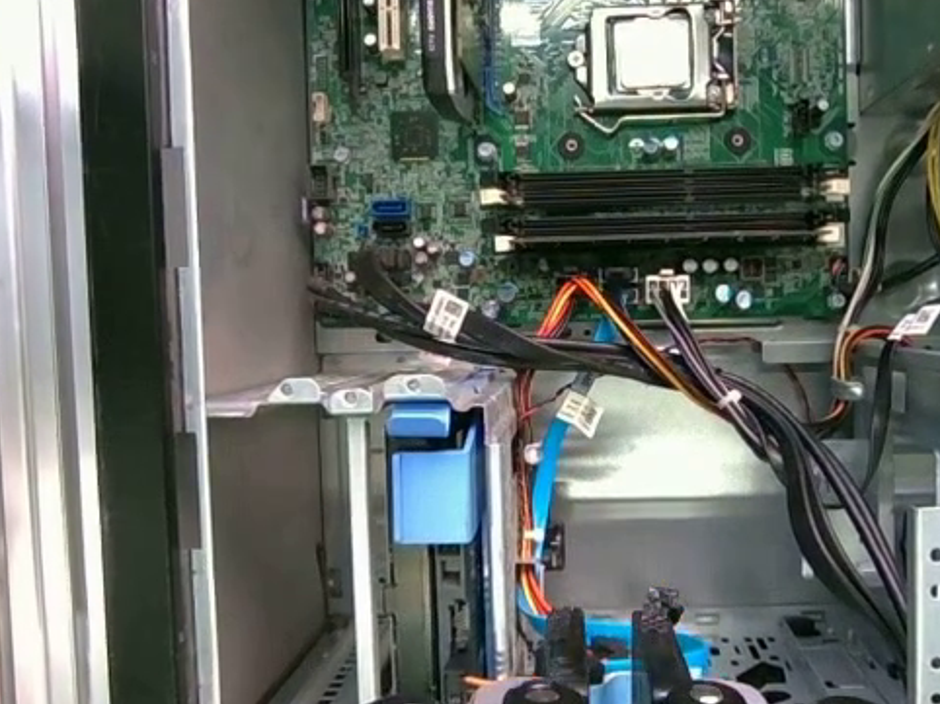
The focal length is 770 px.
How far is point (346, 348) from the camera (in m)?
0.366
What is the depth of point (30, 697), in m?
0.387
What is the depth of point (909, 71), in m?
0.302
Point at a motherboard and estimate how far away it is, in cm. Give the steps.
Position in the image: (578, 61)
Edges: (311, 93), (845, 93)
Span in the image = 845 - 311 = 534 px
Real span: about 24.4 cm
Distance from the camera = focal length * real span / span in the image = 770 * 24.4 / 534 = 35.2 cm
